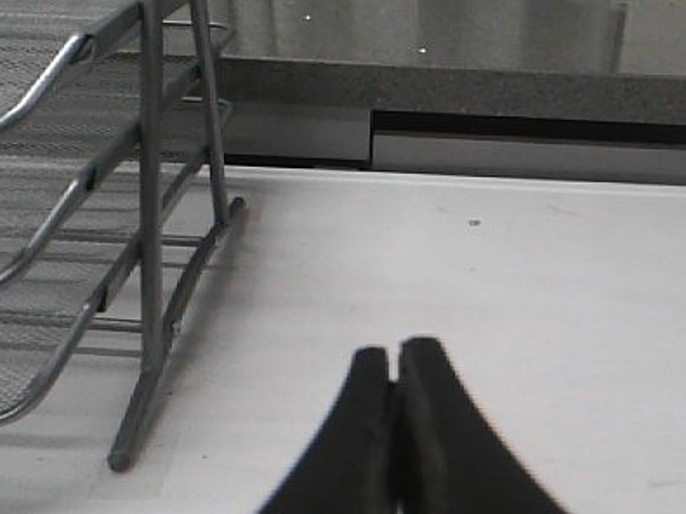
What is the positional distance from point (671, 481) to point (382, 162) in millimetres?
378

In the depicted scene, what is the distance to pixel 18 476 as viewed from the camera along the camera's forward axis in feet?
1.298

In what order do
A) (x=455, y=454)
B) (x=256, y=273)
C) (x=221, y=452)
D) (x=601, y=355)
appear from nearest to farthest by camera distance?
(x=455, y=454) → (x=221, y=452) → (x=601, y=355) → (x=256, y=273)

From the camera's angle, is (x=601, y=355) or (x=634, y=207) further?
(x=634, y=207)

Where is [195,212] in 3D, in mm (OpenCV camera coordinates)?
(-104, -32, 610)

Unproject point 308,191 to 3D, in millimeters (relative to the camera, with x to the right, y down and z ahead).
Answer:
(-27, -51, 671)

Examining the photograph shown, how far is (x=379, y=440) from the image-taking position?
3.48 inches

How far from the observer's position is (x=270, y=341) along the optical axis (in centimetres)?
49.0

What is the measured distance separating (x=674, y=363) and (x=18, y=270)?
1.119 ft

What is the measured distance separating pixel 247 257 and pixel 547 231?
217 mm

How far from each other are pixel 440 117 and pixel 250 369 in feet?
1.018

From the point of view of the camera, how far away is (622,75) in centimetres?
64.5

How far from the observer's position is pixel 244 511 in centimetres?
37.9

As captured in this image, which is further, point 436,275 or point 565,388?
point 436,275

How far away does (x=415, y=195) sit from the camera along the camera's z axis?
0.667m

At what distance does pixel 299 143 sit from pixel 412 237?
0.152 meters

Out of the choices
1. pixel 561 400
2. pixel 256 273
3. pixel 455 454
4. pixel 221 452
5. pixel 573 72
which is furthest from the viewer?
pixel 573 72

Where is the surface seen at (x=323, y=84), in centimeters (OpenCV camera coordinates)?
(-1.5, -13.7, 67.0)

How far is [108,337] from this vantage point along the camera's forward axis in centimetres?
49.1

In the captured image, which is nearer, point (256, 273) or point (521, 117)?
point (256, 273)

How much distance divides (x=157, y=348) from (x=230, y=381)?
43 millimetres

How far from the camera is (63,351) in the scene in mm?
371

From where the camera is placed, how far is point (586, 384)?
1.500 ft
